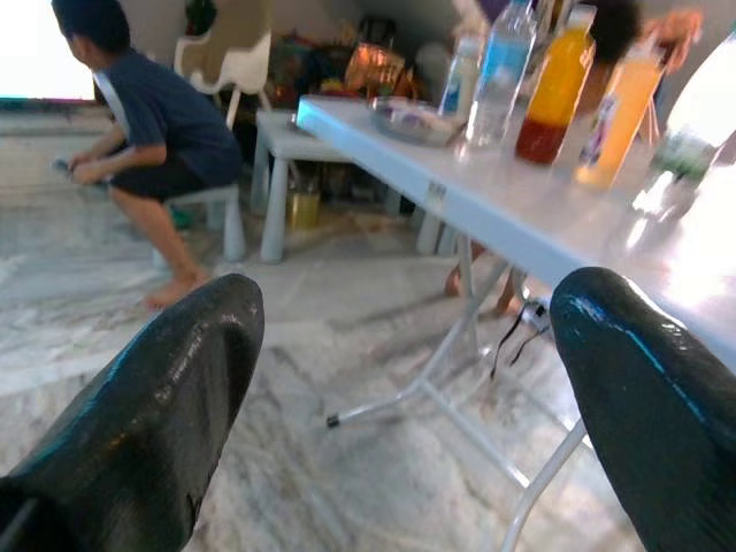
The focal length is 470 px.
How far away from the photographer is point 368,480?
1.02 meters

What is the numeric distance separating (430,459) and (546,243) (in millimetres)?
811

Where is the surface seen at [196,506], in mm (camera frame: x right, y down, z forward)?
(-26, 36, 72)

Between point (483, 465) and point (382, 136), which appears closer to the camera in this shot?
point (382, 136)

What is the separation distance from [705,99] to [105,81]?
4.814ft

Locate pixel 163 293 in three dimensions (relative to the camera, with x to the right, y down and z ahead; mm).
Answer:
(-626, 66, 1438)

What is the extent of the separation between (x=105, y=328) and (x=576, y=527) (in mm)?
1293

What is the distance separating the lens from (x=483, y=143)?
2.309 feet

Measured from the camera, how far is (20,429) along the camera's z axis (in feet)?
3.30

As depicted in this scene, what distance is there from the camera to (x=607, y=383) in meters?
0.08

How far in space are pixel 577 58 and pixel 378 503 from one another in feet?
2.89

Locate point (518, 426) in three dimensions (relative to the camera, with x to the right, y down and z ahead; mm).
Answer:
(397, 402, 1219)

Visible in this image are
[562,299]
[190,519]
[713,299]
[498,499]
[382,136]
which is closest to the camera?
[190,519]

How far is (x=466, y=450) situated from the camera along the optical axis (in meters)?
1.12

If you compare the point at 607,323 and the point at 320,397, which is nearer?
the point at 607,323

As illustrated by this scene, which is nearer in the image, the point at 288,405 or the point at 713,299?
the point at 713,299

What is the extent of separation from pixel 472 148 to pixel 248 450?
0.80 metres

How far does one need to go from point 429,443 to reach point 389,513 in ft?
0.72

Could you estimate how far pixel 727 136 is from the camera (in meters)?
0.48

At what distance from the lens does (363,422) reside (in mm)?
1153

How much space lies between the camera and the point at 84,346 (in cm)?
124.6

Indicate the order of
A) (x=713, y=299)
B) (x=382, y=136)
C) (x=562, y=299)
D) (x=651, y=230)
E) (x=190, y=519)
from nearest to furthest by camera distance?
(x=190, y=519), (x=562, y=299), (x=713, y=299), (x=651, y=230), (x=382, y=136)

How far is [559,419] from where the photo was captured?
1178 millimetres
